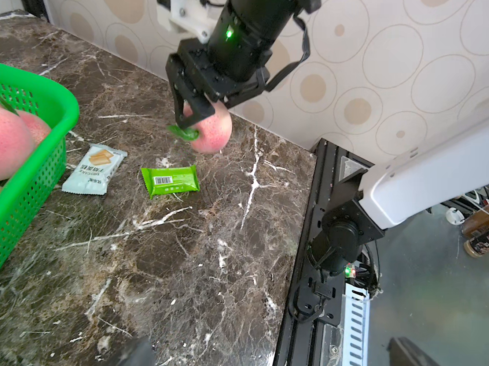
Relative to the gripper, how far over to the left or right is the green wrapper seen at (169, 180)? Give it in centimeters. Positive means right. -15.5
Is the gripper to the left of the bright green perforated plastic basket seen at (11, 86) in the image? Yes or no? no
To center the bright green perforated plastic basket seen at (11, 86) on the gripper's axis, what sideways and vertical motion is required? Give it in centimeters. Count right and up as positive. -32.0, 7.7
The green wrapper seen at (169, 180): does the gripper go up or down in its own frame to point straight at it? down
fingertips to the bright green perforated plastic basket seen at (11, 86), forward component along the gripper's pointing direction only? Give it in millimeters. 276
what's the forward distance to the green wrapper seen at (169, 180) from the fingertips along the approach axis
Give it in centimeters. 30.1
